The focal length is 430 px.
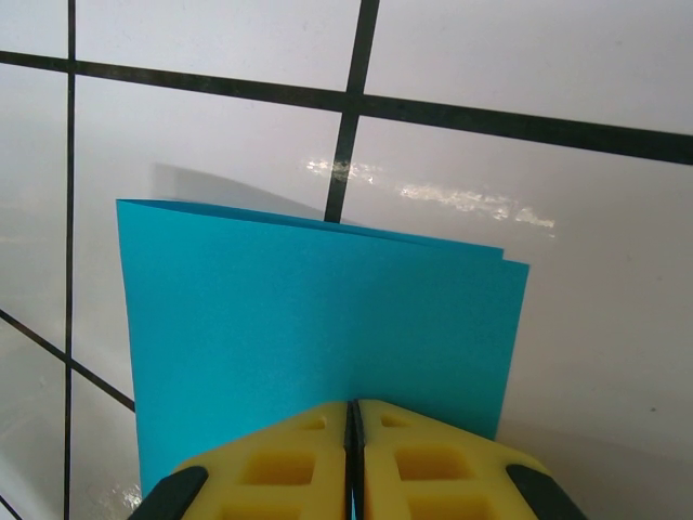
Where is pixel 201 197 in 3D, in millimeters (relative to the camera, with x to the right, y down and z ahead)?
(-37, -17, 108)

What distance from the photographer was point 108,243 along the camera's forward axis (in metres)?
0.131

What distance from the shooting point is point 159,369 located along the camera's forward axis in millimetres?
124

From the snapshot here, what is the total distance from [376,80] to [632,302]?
0.190 ft

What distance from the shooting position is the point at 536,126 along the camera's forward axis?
6.8 cm

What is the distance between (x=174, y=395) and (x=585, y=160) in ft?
0.384

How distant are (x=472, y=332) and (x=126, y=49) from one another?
11.5cm

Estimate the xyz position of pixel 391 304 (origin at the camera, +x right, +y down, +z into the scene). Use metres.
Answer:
(0.009, 0.008, 0.084)

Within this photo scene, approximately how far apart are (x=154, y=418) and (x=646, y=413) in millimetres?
127

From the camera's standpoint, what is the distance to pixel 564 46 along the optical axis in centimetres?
6.5

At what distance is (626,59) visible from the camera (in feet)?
0.200

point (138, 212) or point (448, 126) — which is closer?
point (448, 126)

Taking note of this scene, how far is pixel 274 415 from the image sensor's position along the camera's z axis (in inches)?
4.10

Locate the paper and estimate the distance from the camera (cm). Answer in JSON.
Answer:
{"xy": [315, 314], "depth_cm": 9.3}

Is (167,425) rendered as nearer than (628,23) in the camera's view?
No

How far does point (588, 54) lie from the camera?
0.063 m

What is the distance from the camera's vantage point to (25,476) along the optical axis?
0.188m

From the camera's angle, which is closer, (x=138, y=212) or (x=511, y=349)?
(x=511, y=349)
